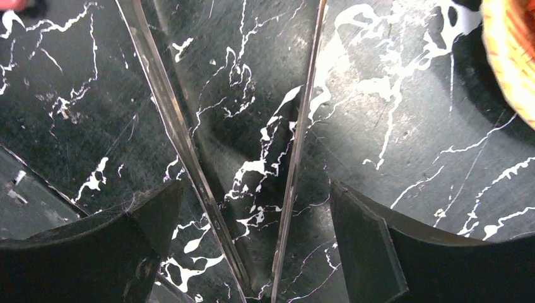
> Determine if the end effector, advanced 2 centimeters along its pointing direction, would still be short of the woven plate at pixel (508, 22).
Yes
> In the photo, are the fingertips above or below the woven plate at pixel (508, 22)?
Below
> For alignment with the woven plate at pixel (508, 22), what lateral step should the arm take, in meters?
Right by 0.116 meters
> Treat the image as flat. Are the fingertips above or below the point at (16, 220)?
Above
